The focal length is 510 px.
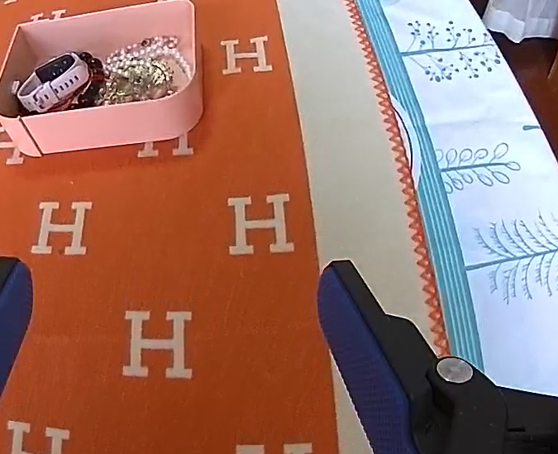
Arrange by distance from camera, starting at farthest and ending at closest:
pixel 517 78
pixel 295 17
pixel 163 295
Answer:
pixel 517 78 → pixel 295 17 → pixel 163 295

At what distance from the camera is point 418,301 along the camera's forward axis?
15.27 inches

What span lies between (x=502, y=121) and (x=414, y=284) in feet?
0.663

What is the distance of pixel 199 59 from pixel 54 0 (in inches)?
11.72

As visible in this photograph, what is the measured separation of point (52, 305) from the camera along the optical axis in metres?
0.392

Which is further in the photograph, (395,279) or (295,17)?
(295,17)

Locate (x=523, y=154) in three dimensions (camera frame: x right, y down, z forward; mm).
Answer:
(242, -60, 454)

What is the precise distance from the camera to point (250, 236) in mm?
422

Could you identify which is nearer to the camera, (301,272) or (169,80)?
(301,272)

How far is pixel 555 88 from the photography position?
1.477m

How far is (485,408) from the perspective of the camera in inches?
3.29

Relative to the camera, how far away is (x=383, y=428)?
0.090 m

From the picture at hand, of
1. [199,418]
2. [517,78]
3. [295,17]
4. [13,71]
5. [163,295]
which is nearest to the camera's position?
[199,418]

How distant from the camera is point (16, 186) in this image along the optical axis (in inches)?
17.76

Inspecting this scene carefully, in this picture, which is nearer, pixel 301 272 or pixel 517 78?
pixel 301 272

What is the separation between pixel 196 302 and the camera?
0.394 m

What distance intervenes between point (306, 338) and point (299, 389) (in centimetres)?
4.0

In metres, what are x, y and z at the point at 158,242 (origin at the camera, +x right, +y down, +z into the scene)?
(-0.101, 0.014, 0.420)

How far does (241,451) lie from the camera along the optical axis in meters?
0.337

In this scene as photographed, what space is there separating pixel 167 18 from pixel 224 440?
1.416 ft

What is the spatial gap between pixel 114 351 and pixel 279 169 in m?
0.211

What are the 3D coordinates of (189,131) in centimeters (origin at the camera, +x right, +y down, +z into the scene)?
(-8.5, -9.1, 47.8)

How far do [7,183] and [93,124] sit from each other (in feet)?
0.375
